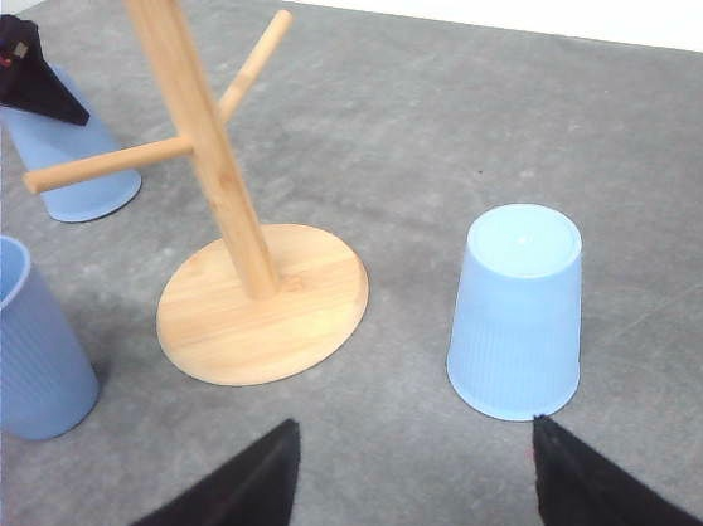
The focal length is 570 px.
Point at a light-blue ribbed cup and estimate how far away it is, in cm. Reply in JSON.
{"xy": [513, 351], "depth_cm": 30.0}
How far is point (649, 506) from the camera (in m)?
0.086
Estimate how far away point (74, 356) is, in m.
0.344
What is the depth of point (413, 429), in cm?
33.9
